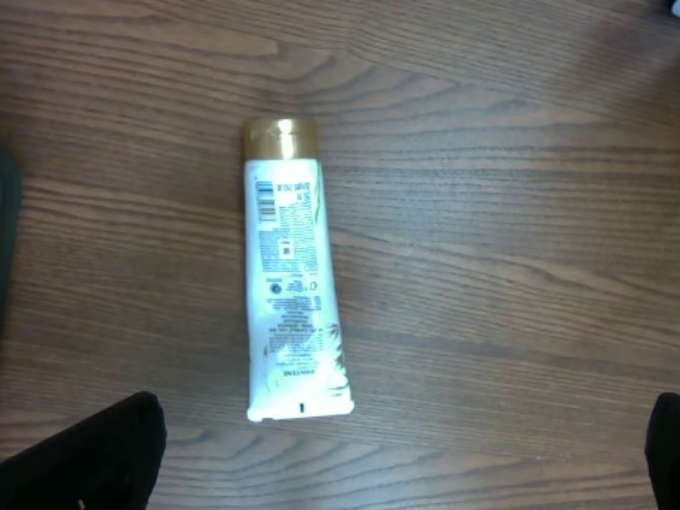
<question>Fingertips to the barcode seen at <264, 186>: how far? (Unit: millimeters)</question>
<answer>Around 225 millimeters</answer>
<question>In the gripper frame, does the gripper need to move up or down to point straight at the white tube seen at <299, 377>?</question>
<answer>Down</answer>
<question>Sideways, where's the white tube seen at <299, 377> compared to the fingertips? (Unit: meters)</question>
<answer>Left 0.068 meters</answer>
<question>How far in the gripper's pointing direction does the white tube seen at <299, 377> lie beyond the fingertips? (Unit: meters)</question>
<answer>Around 0.183 meters</answer>
